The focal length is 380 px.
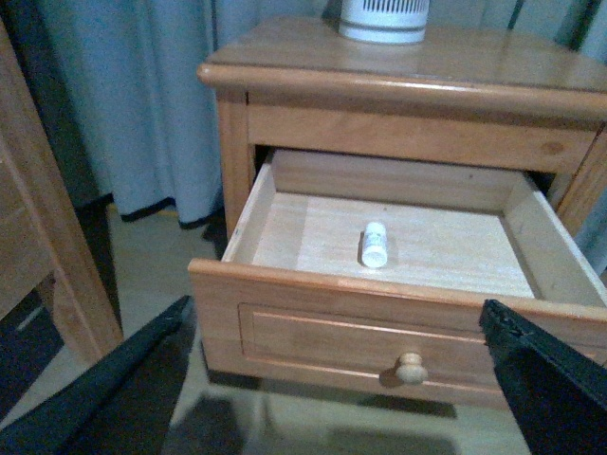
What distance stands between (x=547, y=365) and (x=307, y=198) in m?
0.485

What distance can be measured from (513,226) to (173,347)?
0.514 m

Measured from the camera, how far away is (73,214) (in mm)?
510

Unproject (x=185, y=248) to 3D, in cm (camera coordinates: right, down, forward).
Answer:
(-28.0, 3.8, 89.9)

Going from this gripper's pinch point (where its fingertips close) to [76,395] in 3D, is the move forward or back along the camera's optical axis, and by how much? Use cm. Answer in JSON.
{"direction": "back", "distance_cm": 3.8}

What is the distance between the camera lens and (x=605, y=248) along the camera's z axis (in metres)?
0.767

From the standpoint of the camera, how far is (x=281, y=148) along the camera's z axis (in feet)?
1.689

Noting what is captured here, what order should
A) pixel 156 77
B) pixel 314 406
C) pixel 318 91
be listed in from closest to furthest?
pixel 318 91, pixel 314 406, pixel 156 77

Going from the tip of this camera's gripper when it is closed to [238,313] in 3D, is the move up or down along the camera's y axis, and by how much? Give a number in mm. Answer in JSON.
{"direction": "down", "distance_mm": 45}

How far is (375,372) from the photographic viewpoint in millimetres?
336

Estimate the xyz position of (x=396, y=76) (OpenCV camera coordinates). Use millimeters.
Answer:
(96, -160, 384)

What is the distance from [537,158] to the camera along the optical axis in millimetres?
416

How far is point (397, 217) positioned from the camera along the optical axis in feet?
1.719

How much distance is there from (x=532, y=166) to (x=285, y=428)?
0.495 metres

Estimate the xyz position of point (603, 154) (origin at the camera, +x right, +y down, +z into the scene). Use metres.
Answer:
(0.324, -0.085, 0.404)

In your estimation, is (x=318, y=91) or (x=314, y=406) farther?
(x=314, y=406)

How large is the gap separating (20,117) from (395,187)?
45.7 cm

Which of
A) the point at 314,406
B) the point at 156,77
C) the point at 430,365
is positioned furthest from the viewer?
the point at 156,77

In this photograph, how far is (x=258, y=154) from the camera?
51.1 centimetres

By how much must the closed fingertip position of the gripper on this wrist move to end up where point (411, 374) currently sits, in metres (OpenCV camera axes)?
(0.078, 0.094, 0.203)

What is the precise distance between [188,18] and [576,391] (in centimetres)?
78.5

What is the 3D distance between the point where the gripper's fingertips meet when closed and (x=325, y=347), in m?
0.235

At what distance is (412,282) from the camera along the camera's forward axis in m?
0.433

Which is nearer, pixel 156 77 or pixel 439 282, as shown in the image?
pixel 439 282

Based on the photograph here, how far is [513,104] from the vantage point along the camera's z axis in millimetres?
378

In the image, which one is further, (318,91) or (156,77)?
(156,77)

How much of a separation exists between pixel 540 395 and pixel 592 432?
0.012 m
